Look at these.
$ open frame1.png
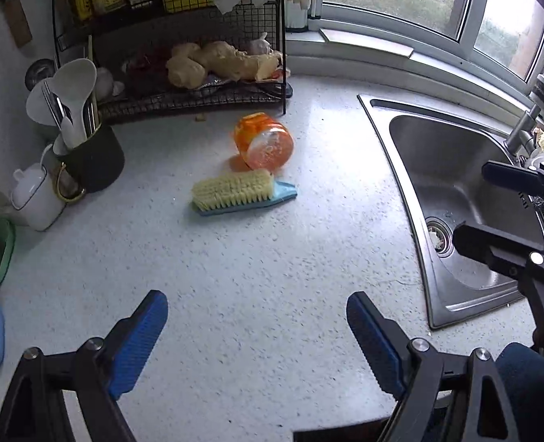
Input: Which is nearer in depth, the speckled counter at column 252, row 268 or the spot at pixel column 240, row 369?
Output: The spot at pixel column 240, row 369.
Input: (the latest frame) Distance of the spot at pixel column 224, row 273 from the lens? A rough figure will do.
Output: Approx. 10 in.
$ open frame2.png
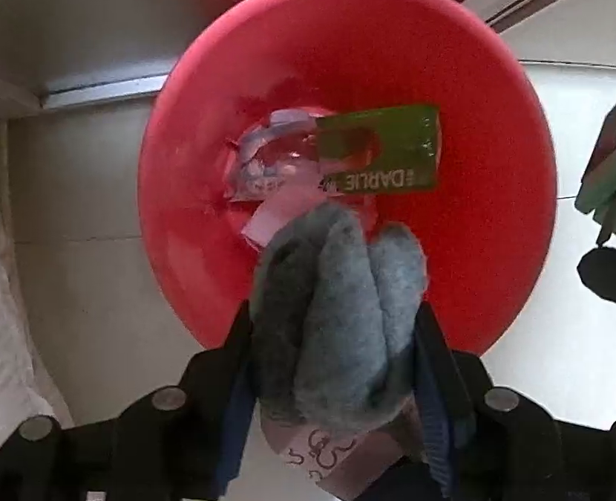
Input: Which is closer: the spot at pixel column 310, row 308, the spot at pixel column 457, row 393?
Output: The spot at pixel column 457, row 393.
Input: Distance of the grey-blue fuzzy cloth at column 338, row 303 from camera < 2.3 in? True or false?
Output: False.
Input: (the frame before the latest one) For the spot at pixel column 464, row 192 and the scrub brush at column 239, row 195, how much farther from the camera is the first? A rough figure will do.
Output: Approx. 9 in.
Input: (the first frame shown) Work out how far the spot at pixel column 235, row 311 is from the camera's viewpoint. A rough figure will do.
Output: Approx. 10 in.
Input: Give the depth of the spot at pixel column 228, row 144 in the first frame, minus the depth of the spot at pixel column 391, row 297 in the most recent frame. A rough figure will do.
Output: 11 in.
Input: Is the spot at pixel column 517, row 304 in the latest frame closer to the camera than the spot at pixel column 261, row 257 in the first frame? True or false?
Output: True.
